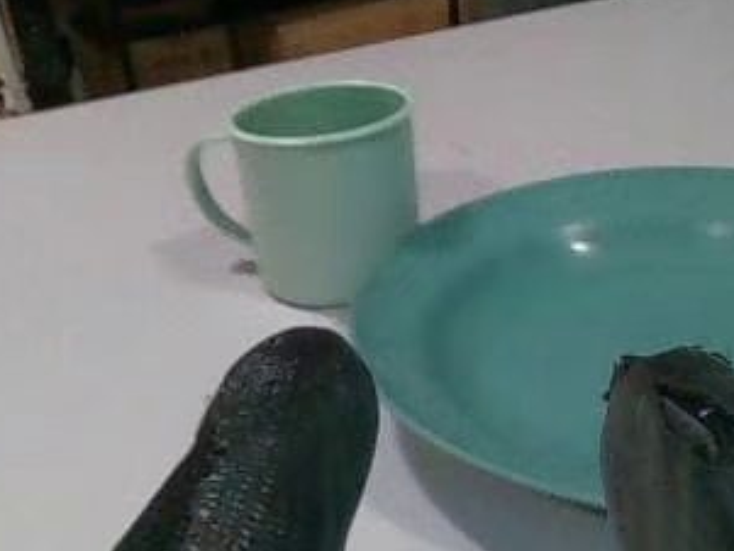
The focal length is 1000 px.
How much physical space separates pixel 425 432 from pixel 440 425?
13mm

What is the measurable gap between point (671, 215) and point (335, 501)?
1.152 feet

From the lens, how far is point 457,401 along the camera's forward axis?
314 millimetres

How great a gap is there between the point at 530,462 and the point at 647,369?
18.0 centimetres

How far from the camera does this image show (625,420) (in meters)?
0.09

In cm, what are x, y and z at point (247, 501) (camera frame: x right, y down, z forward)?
(-0.8, 1.6, 6.9)

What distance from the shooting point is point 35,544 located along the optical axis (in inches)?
11.96

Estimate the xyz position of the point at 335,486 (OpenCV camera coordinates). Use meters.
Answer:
(-0.002, 0.016, 0.077)

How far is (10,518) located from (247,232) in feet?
0.57

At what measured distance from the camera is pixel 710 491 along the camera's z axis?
0.07 metres

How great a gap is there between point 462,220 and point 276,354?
0.32 meters

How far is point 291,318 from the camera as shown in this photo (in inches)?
16.10

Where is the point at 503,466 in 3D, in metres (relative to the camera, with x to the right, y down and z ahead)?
(0.035, 0.049, 0.256)

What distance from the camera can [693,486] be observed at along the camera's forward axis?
2.89 inches

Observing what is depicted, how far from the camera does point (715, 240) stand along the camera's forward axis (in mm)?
390

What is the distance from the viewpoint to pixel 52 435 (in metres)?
0.36

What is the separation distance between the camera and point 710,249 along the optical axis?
1.272 feet
